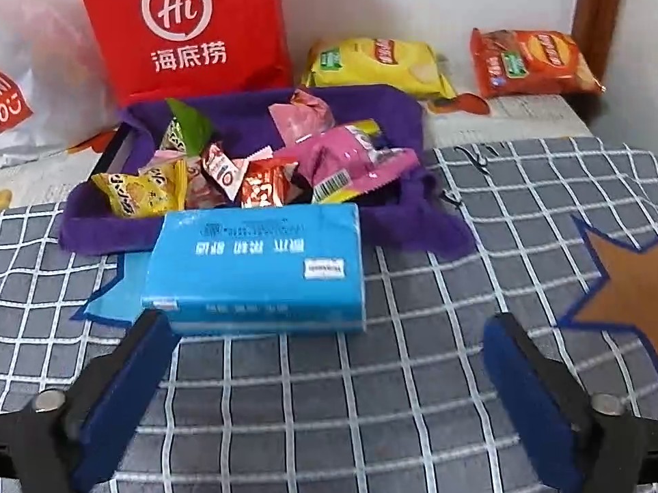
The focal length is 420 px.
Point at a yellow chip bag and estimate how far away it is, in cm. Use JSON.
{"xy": [378, 64], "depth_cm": 50.6}
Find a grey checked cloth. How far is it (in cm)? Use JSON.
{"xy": [641, 289], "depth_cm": 28.8}
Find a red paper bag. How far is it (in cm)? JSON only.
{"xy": [184, 3], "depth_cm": 41.0}
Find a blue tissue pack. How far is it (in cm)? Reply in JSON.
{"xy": [259, 265], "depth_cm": 27.6}
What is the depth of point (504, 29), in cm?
57.3
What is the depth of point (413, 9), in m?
0.55
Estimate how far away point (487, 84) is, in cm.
51.4
